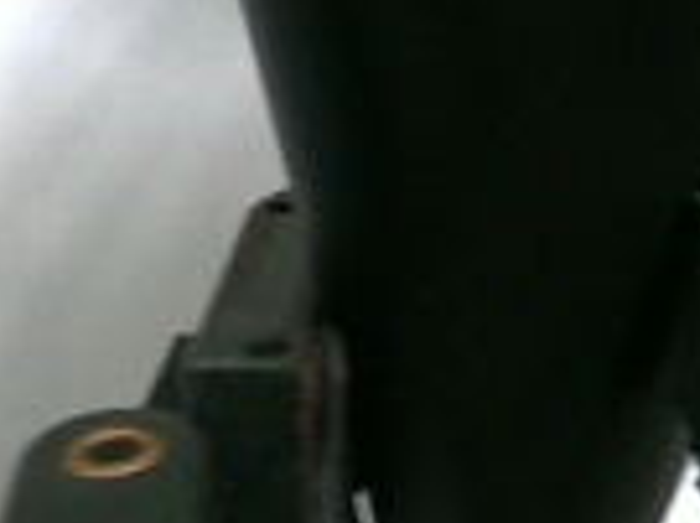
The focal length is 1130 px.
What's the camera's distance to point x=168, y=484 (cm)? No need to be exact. 7 cm.
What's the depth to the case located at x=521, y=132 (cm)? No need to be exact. 8 cm.
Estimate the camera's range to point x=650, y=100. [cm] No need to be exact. 9 cm.
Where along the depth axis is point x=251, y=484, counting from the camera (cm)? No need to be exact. 8 cm.
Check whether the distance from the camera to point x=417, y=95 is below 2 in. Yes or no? No.
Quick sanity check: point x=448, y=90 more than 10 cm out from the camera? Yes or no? No.
